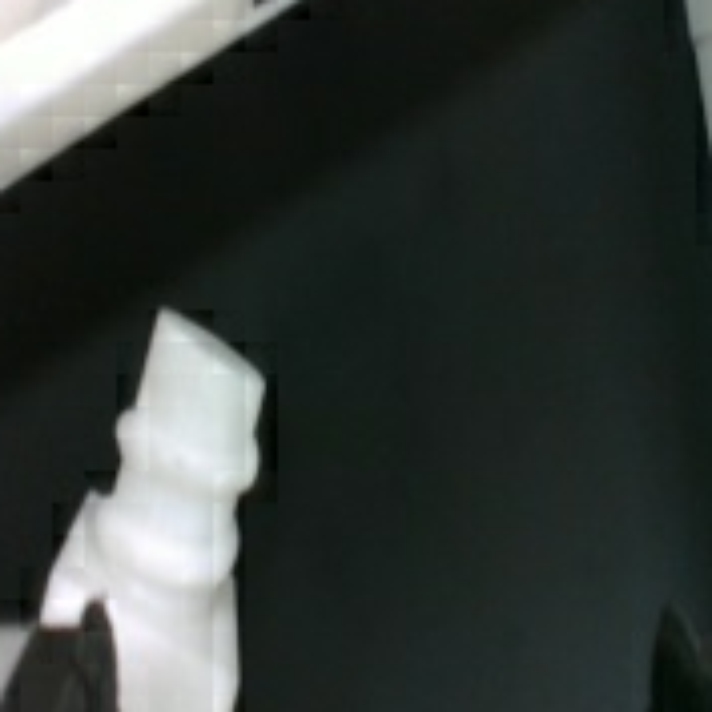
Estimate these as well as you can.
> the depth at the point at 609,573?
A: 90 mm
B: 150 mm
B
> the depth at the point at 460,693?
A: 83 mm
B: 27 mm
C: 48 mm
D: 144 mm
D
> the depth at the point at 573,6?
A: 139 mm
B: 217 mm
A
